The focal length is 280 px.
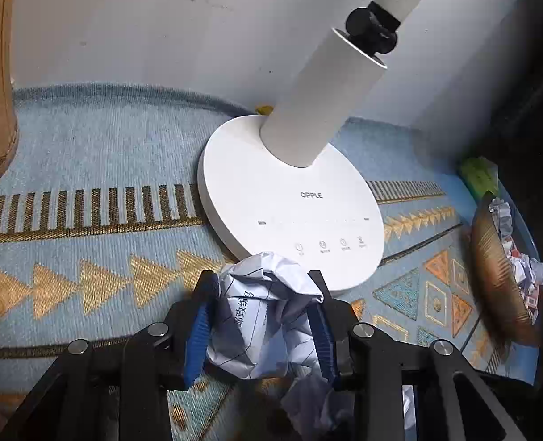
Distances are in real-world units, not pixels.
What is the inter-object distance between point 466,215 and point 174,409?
54.6 cm

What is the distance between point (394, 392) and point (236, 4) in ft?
0.726

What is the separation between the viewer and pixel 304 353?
9.3cm

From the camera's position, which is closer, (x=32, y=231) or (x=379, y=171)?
(x=32, y=231)

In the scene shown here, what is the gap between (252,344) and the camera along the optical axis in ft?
0.317

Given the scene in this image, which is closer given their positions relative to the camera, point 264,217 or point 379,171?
point 264,217

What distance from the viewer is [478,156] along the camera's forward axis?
0.636 m

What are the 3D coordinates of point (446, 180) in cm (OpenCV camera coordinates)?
(35.5, -7.5, 47.0)

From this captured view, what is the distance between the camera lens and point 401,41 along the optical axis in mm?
223

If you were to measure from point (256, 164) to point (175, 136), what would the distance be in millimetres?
65

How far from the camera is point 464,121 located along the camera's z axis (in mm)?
429

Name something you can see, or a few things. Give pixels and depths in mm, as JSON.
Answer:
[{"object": "white lamp", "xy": [293, 195], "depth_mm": 188}, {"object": "patterned cloth", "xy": [83, 159], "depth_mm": 140}]

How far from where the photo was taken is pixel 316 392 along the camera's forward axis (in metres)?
0.087

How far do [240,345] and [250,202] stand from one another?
0.090m

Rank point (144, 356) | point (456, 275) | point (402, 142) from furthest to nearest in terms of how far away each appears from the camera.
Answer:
1. point (402, 142)
2. point (456, 275)
3. point (144, 356)

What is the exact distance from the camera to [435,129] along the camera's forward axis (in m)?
0.422

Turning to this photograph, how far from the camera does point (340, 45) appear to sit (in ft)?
0.446

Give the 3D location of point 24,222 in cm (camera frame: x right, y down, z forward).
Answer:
(-13.1, 0.3, 10.3)
